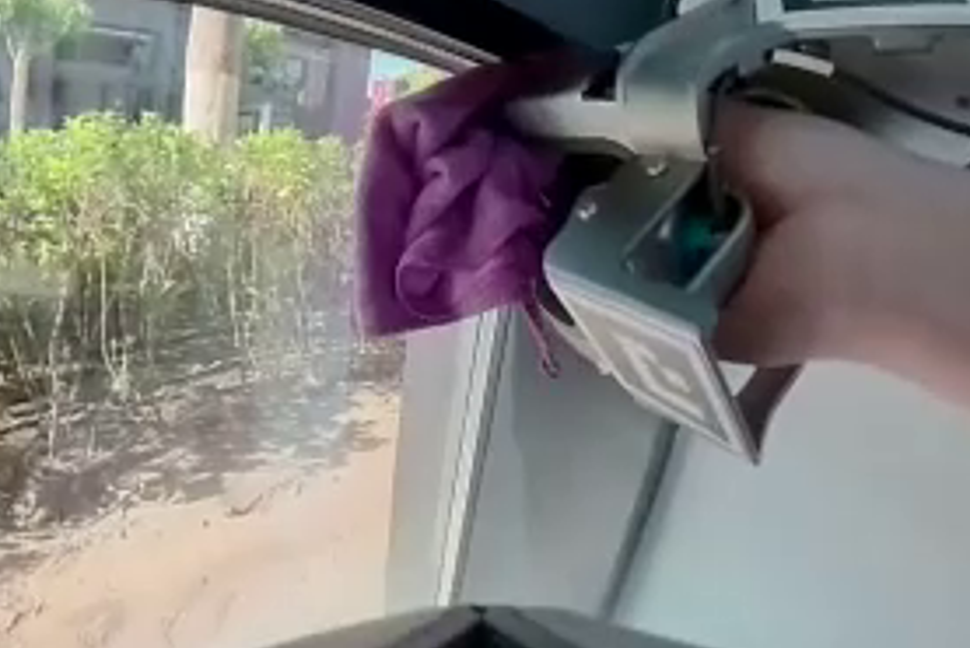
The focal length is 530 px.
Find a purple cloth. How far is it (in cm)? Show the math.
Pixel: (460, 211)
Endpoints: (358, 197), (555, 197)
Size in the image = 555 - 358 = 197 px
True size ≈ 7.8 cm
Distance = focal length * true size / size in the image = 530 * 7.8 / 197 = 21.0 cm
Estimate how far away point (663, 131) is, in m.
0.12
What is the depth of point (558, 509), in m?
0.34
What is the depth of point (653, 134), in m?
0.12
